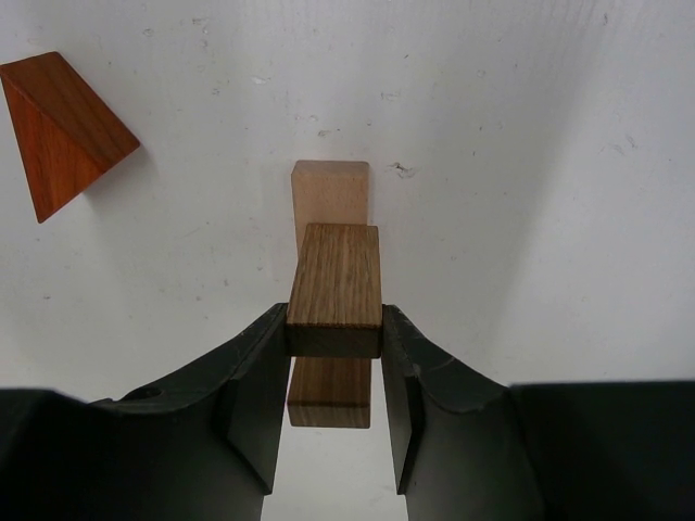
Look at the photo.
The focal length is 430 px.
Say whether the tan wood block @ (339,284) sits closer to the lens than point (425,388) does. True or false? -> false
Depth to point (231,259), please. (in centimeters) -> around 20.6 cm
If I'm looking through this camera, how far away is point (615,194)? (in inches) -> around 6.9 in
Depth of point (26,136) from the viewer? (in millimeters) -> around 143 mm
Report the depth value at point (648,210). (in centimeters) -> around 17.9 cm
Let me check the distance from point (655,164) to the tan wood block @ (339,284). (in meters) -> around 0.136 m
